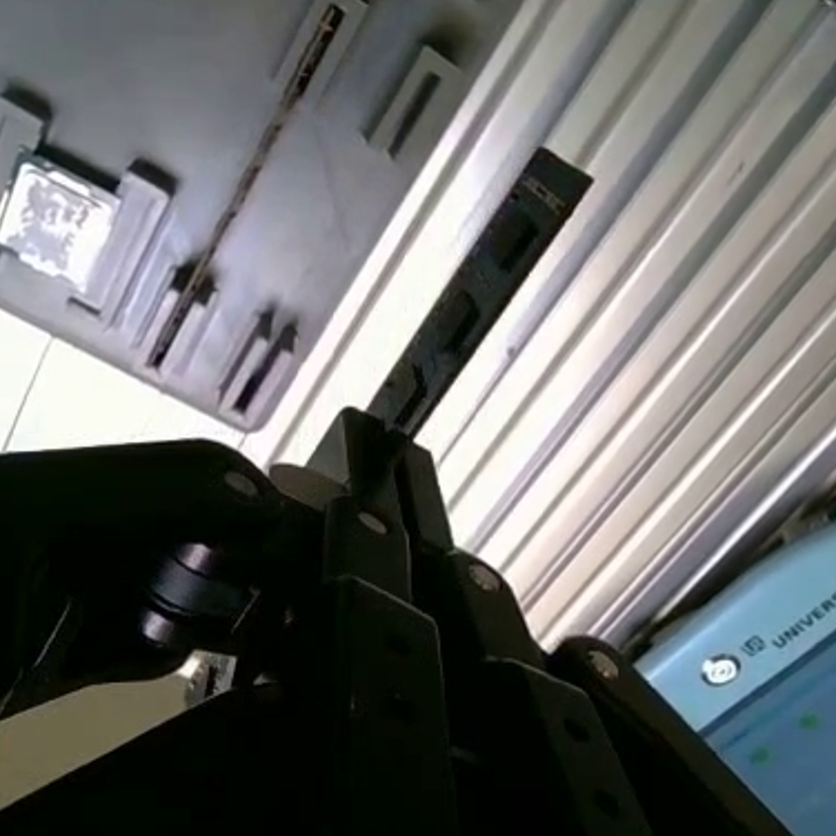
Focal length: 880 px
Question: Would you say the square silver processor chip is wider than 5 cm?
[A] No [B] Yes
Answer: A

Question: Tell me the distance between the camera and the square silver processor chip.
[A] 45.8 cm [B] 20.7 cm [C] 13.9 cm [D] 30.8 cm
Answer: D

